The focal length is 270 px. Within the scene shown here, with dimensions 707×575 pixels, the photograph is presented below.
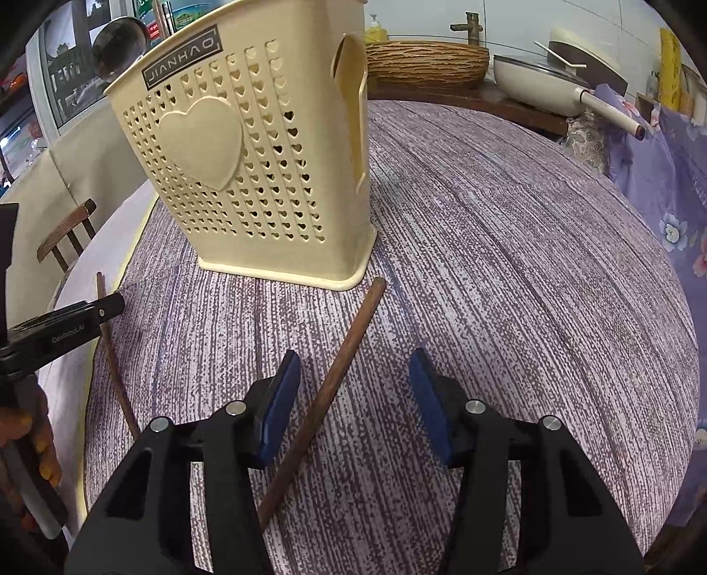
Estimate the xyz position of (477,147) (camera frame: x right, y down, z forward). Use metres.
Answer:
(0.154, -0.173, 0.282)

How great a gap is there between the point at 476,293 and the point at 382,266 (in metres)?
0.060

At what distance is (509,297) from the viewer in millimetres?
142

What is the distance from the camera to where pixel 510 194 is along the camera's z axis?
0.212 metres

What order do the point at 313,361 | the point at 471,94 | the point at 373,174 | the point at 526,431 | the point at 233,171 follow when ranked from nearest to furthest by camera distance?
1. the point at 526,431
2. the point at 233,171
3. the point at 313,361
4. the point at 373,174
5. the point at 471,94

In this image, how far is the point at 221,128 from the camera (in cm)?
9.0

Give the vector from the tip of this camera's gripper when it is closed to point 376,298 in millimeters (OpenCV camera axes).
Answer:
(11, -29, 21)

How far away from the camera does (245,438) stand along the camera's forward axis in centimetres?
6.7

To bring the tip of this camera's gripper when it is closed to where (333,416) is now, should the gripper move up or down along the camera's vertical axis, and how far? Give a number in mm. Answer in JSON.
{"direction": "down", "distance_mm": 23}

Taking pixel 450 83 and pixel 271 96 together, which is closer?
pixel 271 96

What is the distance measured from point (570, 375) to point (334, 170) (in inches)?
6.16

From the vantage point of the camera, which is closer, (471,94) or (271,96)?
(271,96)

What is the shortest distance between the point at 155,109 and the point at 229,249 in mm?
102

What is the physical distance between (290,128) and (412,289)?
107mm

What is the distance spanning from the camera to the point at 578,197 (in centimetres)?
20.4

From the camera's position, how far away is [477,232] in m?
0.181

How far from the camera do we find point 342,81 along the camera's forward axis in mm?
84

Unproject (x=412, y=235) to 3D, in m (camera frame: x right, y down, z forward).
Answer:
(0.040, -0.035, 0.185)

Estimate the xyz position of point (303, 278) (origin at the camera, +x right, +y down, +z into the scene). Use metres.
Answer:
(-0.031, -0.004, 0.163)

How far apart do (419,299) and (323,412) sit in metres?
0.080

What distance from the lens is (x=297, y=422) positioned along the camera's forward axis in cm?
11.3

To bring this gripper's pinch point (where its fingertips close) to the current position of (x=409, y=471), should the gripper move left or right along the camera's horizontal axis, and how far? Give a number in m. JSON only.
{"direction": "right", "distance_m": 0.022}

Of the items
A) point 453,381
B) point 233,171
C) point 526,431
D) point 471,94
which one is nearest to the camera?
point 526,431

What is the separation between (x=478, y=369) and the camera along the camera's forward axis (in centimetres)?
11.9

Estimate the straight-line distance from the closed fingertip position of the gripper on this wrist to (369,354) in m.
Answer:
0.008

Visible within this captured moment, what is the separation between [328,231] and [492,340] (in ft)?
0.332

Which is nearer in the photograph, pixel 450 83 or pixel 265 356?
pixel 265 356
